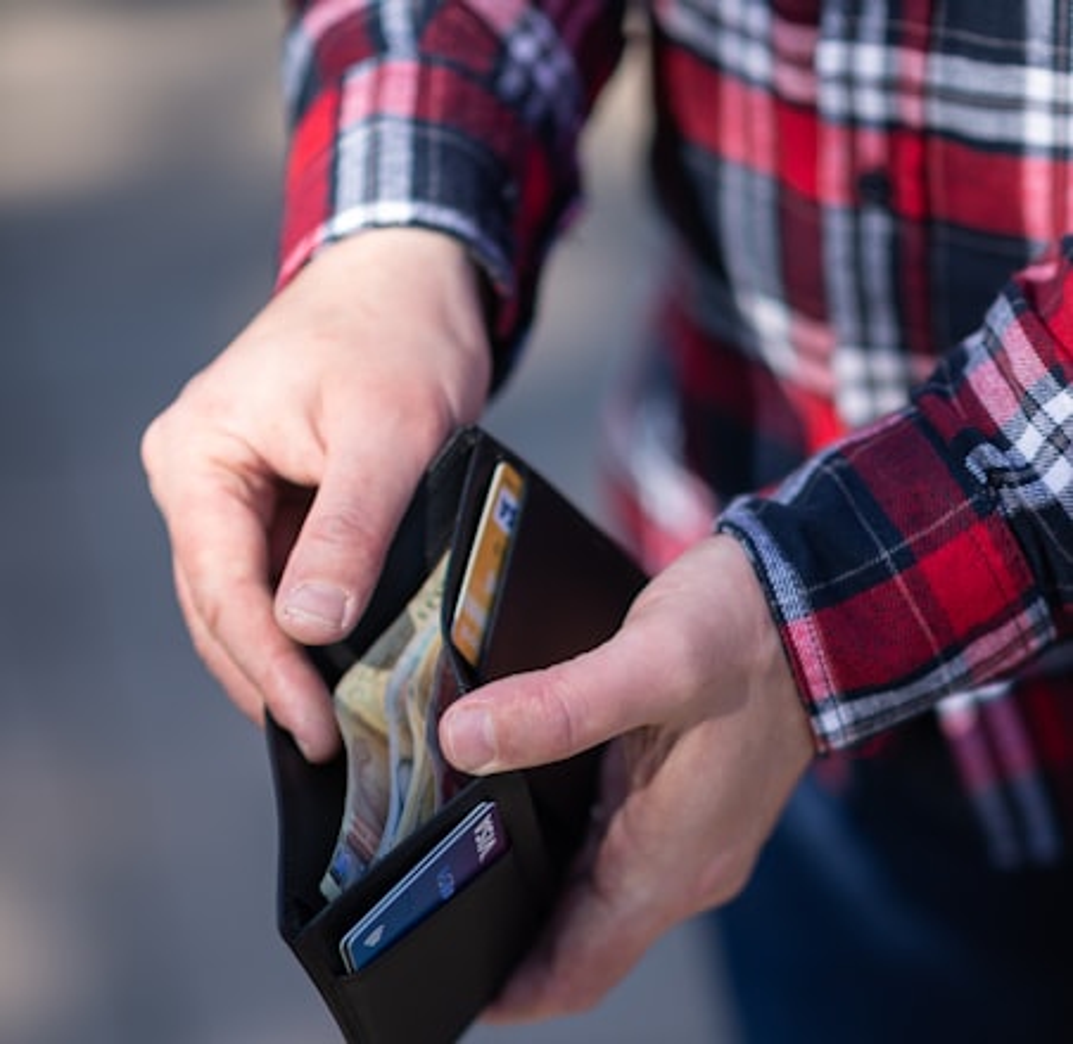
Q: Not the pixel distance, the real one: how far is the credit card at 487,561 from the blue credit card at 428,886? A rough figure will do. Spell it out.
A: One hundred millimetres
